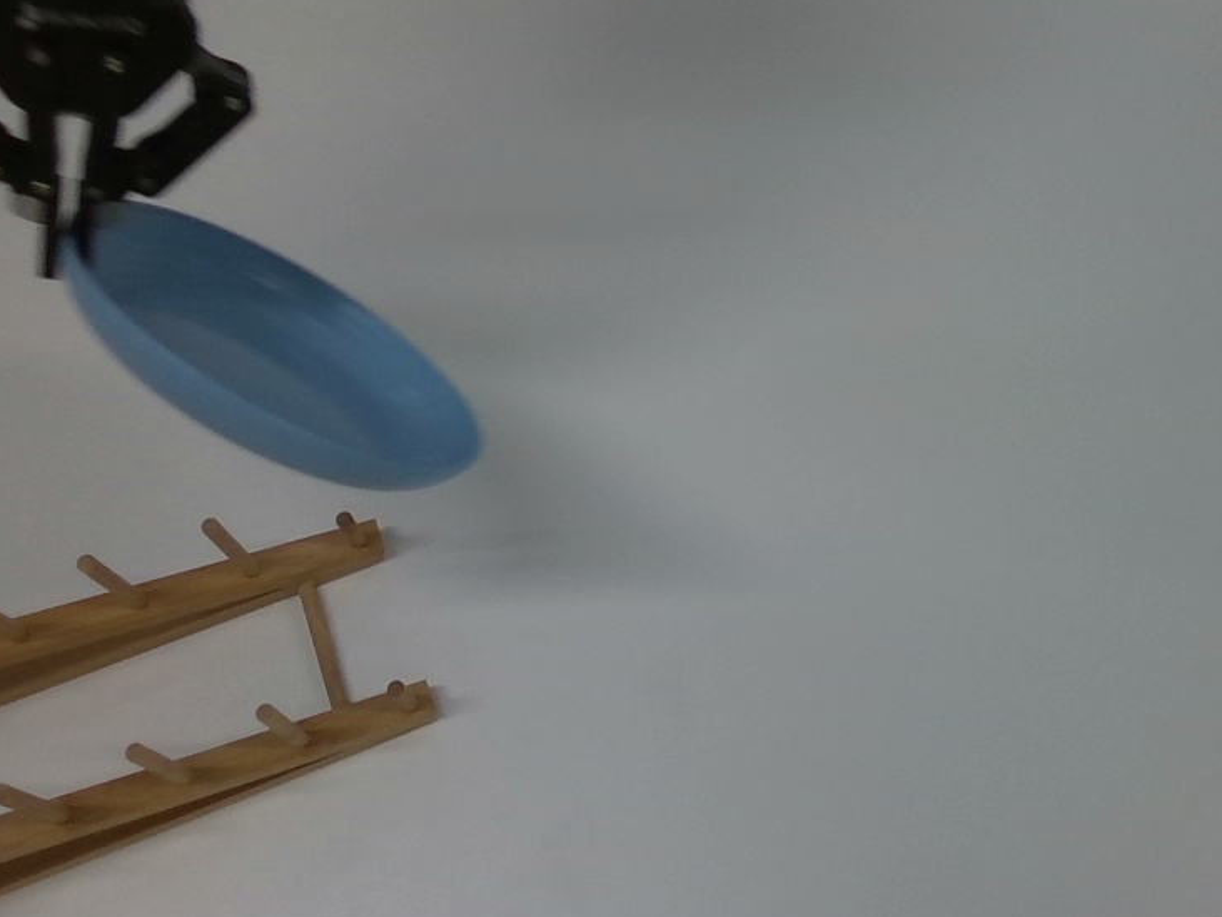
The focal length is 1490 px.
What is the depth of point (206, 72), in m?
0.57
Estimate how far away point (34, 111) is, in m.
0.55
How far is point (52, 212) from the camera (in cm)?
58.0
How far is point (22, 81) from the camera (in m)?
0.54
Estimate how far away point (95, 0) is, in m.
0.51
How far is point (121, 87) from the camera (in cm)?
55.1
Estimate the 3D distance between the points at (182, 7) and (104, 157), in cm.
6.8
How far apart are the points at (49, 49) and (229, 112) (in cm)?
6.7
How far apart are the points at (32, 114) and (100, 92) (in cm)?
2.6
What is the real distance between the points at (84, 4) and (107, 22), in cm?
3.3
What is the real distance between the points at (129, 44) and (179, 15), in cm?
2.1
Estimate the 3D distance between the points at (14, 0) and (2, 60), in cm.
2.4
